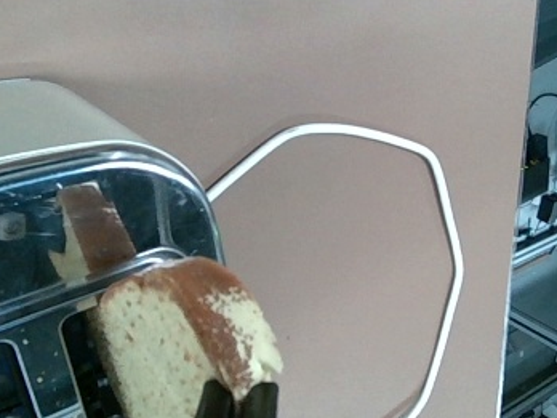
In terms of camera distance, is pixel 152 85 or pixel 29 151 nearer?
pixel 29 151

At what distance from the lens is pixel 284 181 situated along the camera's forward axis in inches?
18.54

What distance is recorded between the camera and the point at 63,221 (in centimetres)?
20.6

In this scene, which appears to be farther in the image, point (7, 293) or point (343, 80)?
point (343, 80)

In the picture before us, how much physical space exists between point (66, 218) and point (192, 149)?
220 millimetres

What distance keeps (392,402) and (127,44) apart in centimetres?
44.4

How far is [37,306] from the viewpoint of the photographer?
0.690ft

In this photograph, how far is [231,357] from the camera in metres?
0.152

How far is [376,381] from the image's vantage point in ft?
1.991

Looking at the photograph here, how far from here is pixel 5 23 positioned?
33.8cm

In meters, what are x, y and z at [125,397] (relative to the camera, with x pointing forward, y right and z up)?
(0.219, -0.053, -0.066)

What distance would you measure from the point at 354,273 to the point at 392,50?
0.628 ft

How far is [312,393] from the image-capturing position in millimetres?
565

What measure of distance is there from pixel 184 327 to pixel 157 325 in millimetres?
18

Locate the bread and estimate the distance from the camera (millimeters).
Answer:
[188,343], 162 millimeters

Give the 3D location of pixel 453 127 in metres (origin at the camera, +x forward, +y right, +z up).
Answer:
(0.548, 0.156, 0.073)

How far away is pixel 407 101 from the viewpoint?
0.508 metres

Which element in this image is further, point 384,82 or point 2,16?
point 384,82
